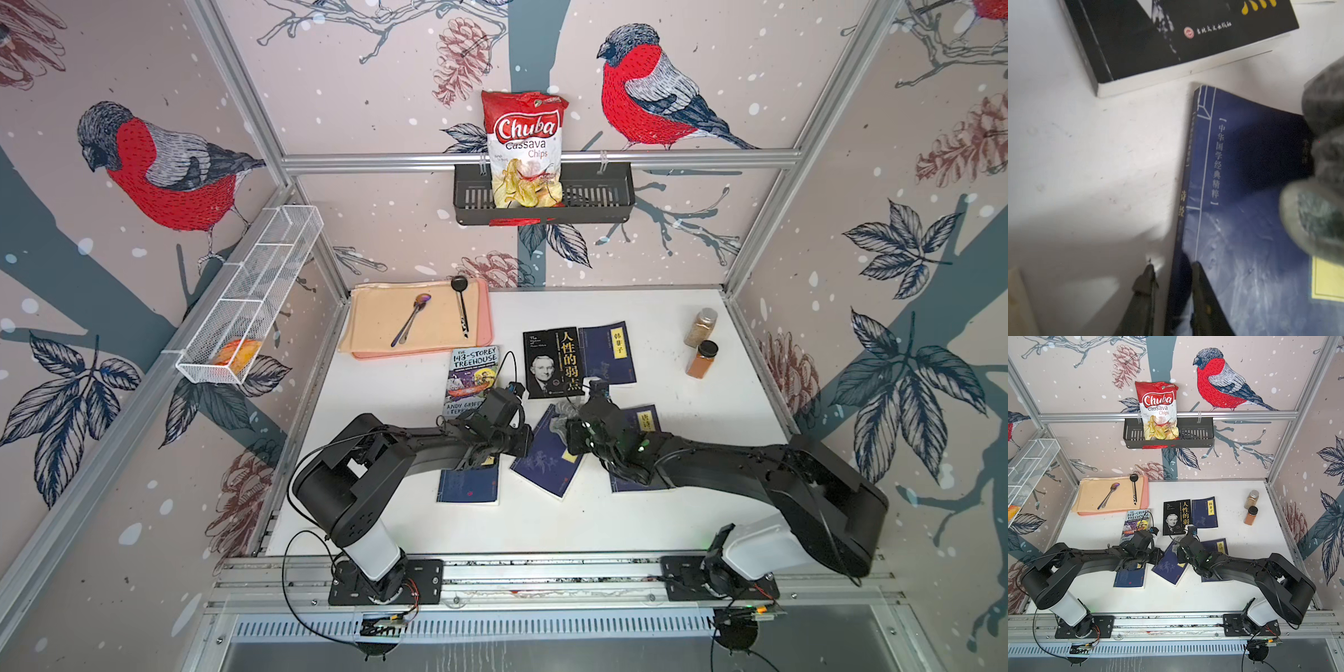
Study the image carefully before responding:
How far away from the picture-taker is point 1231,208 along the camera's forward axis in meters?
0.11

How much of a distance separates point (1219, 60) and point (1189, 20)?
0.03m

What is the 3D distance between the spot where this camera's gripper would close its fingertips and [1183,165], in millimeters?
53

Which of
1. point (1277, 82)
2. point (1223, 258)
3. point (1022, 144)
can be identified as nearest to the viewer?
point (1022, 144)

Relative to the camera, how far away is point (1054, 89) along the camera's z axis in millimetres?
90

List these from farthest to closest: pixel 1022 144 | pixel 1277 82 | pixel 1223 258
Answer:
pixel 1277 82 > pixel 1223 258 > pixel 1022 144

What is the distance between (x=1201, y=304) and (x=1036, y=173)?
0.280ft

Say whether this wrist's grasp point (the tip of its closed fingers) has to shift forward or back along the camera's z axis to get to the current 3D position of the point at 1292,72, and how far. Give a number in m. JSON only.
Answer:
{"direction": "forward", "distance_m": 0.066}

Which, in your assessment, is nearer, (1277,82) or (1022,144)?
(1022,144)

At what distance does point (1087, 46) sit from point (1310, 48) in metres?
0.20

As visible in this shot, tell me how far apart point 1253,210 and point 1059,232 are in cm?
10.1

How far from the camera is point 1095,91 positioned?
95 millimetres

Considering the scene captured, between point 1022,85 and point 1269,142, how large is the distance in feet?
0.45

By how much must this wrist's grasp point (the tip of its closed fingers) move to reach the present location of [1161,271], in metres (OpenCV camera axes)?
(-0.005, 0.002, 0.004)

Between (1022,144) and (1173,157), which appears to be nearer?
(1022,144)

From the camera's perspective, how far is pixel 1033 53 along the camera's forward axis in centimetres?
8.7

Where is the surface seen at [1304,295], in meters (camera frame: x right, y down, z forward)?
(0.077, 0.072, 0.116)

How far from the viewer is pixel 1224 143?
0.11 meters

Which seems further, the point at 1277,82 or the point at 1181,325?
the point at 1277,82

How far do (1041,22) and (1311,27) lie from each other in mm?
223

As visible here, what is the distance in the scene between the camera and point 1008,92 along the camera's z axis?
8.2cm

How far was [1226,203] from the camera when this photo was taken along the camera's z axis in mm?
106

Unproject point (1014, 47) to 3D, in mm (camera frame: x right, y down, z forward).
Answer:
(-76, -53, 85)

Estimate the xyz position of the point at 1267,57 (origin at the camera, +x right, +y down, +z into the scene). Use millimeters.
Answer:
(73, -83, 152)

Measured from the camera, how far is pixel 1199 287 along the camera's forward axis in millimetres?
77

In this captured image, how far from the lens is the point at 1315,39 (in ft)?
0.59

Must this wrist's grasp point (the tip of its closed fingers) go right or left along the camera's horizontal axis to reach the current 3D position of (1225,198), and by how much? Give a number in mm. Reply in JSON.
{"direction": "right", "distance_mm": 31}
